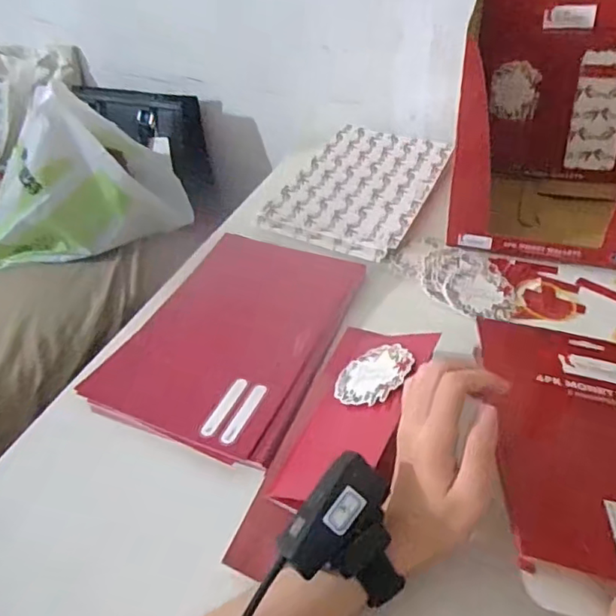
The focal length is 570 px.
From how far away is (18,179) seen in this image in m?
0.814

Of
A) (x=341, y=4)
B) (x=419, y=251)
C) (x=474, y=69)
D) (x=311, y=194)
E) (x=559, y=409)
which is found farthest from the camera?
(x=341, y=4)

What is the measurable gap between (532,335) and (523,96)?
0.354 meters

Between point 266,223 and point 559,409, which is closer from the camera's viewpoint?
point 559,409

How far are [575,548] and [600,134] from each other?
531 mm

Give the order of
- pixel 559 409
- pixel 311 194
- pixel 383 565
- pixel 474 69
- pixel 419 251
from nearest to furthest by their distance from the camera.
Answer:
pixel 383 565, pixel 559 409, pixel 474 69, pixel 419 251, pixel 311 194

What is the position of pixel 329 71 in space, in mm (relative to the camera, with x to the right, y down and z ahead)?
(34, -371, 866)

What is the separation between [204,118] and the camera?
0.985 m

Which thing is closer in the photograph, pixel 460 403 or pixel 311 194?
pixel 460 403

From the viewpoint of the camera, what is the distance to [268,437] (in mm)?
478

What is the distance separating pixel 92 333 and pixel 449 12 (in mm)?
661

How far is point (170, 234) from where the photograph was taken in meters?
0.948

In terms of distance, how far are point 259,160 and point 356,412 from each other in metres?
0.667

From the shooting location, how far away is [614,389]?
1.533ft

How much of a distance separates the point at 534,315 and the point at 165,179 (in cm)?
62.4

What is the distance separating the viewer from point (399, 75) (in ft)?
2.721

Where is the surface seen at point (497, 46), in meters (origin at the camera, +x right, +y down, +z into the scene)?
(0.232, -0.321, 0.673)

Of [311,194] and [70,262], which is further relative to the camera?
[70,262]

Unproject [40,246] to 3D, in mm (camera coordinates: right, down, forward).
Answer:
(-407, -97, 869)

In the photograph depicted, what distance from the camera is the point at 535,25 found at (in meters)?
0.656

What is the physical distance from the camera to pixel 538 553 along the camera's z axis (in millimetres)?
350

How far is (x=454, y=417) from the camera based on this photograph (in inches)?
13.72

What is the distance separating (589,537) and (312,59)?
2.478ft
